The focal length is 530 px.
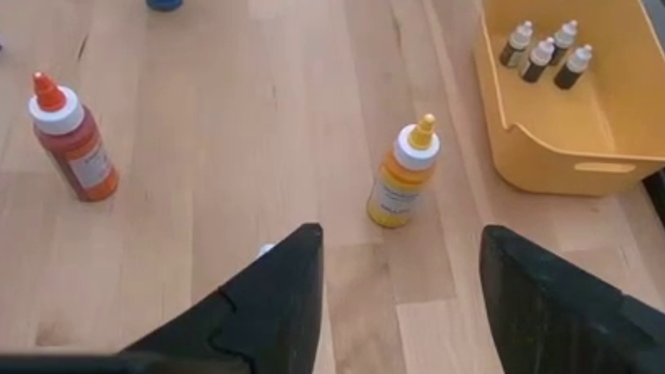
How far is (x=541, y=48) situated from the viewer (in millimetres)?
469

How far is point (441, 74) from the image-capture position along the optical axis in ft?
1.618

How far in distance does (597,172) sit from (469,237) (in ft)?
0.349

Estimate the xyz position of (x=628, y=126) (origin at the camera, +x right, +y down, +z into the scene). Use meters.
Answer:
(0.254, -0.052, 0.441)

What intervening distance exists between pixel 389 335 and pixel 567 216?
18.3 centimetres

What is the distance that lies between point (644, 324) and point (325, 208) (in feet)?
1.146

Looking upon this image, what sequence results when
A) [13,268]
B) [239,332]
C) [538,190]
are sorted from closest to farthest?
[239,332] → [13,268] → [538,190]

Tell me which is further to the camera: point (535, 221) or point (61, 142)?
point (535, 221)

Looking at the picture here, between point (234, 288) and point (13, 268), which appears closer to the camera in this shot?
point (234, 288)

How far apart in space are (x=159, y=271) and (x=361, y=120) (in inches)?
8.04

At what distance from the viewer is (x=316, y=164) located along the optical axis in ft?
1.408

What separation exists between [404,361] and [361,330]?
35 mm

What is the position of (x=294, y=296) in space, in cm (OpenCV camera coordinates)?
(-0.6, 1.6, 8.0)

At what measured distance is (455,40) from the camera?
518 millimetres

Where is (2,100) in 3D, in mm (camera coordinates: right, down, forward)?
(-262, -69, 426)

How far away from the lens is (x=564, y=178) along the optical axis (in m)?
0.402

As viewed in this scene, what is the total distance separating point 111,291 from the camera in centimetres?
36.2

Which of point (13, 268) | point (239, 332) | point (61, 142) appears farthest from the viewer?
point (13, 268)

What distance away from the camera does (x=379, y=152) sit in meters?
0.441

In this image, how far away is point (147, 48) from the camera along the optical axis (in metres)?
0.470

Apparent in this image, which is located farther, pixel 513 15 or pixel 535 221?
pixel 513 15

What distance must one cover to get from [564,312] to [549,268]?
1.3 centimetres

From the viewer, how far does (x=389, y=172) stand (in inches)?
13.93
